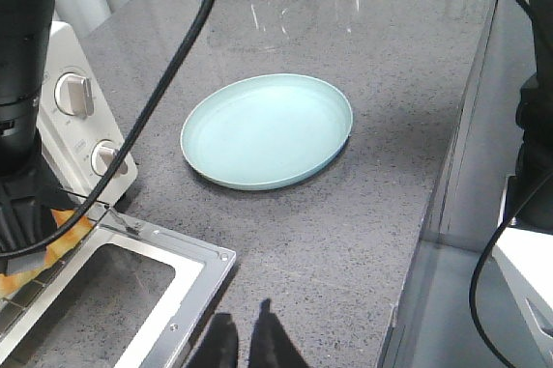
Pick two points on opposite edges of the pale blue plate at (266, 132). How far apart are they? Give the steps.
Real size ≈ 19.4 cm
Opposite edges: (185, 156), (350, 107)
Size in pixels = √((350 − 185)² + (156 − 107)²) = 172 px
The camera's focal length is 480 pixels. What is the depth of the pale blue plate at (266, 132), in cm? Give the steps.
Distance = focal length × real size / size in pixels = 480 × 19.4 / 172 = 54.1 cm
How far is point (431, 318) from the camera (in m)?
1.139
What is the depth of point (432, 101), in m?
0.561
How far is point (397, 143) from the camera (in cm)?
52.4
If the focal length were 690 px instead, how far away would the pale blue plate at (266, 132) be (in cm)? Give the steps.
Distance = focal length × real size / size in pixels = 690 × 19.4 / 172 = 77.8 cm
